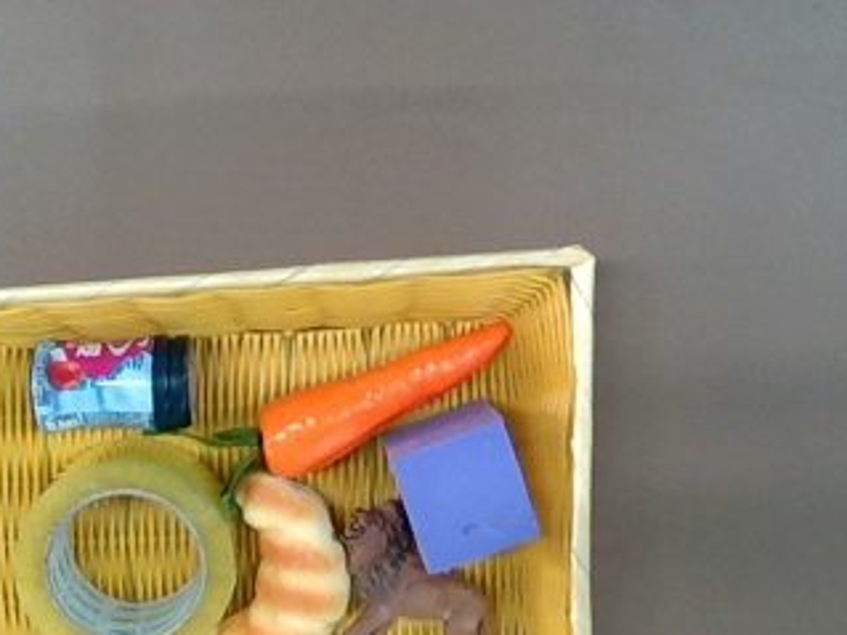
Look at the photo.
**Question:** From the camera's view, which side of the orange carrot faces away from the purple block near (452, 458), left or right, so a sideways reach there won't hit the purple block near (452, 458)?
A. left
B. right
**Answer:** A

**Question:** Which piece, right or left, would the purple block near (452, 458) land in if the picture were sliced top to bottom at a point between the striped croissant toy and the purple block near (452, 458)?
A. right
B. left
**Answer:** A

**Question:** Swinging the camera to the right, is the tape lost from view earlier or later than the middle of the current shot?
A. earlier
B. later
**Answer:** A

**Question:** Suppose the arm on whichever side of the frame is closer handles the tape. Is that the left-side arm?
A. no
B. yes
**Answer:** B

